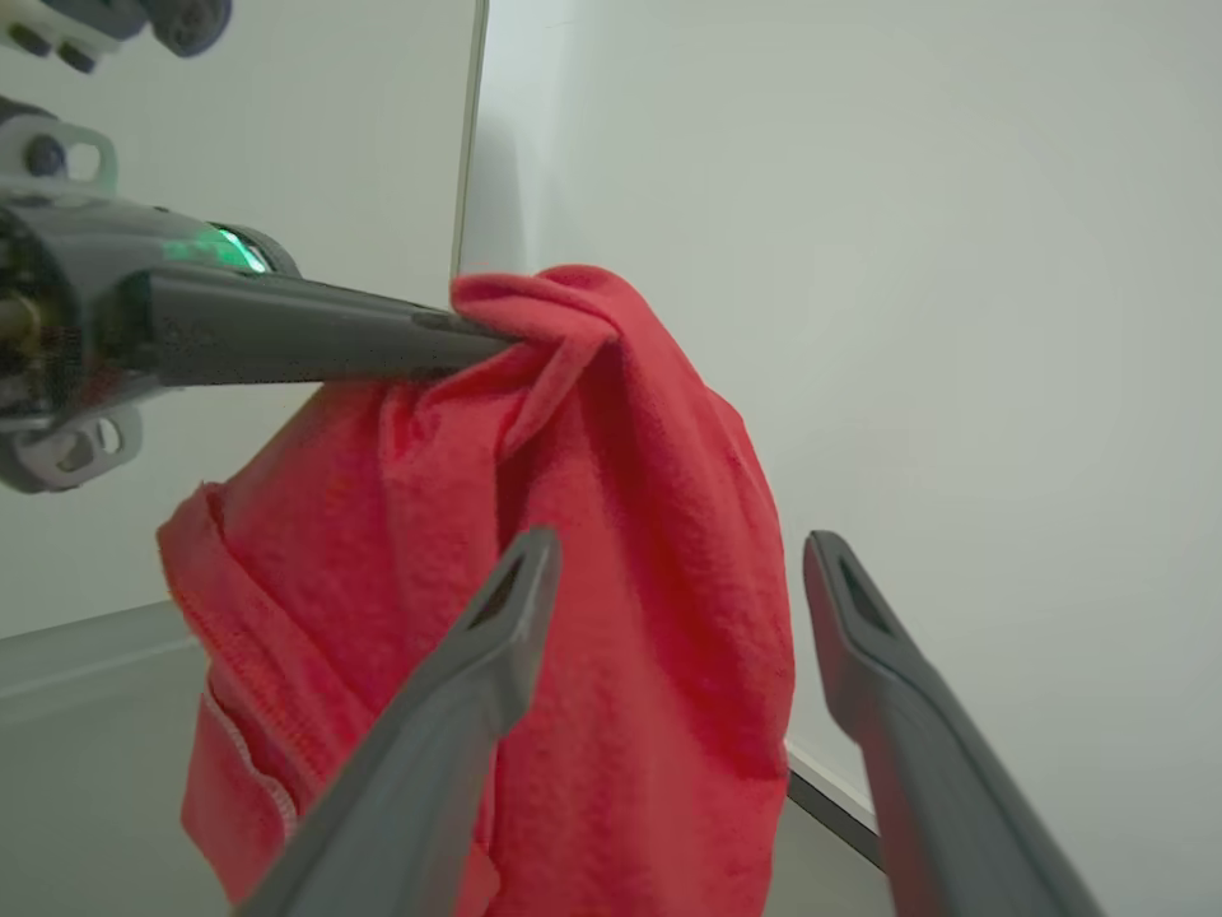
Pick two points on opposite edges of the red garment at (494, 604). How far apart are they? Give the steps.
Real size ≈ 13.3 cm
Opposite edges: (195, 630), (783, 580)
Size in pixels = sqrt((783 - 195)^2 + (630 - 580)^2) = 590 px
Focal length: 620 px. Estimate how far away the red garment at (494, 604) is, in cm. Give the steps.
Depth = focal length * real size / size in pixels = 620 * 13.3 / 590 = 14.0 cm
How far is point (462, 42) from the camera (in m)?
0.707
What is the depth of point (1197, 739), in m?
0.489
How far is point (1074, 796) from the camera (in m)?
0.560
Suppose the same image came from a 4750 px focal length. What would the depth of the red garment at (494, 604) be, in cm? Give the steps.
Depth = focal length * real size / size in pixels = 4750 * 13.3 / 590 = 107.1 cm
